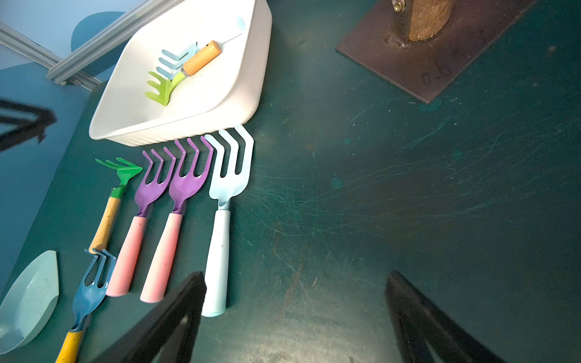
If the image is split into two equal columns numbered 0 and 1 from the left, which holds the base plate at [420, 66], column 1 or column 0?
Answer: column 1
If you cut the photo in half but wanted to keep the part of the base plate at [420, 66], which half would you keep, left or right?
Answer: right
